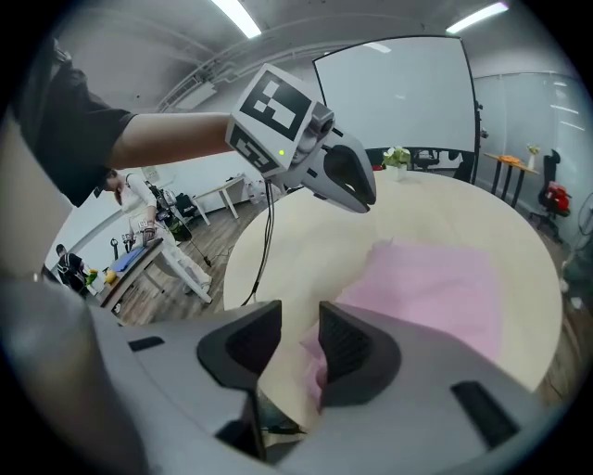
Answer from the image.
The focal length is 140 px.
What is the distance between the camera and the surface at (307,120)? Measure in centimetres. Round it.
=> Roughly 10 cm from the viewpoint.
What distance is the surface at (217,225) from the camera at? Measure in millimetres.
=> I'd estimate 2803 mm.
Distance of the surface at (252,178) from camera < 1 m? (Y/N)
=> N.
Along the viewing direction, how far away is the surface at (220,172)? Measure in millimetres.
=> That's 3198 mm.
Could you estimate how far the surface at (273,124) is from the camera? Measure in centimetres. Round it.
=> 9 cm.
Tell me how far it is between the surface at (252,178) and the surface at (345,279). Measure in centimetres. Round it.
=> It's about 357 cm.
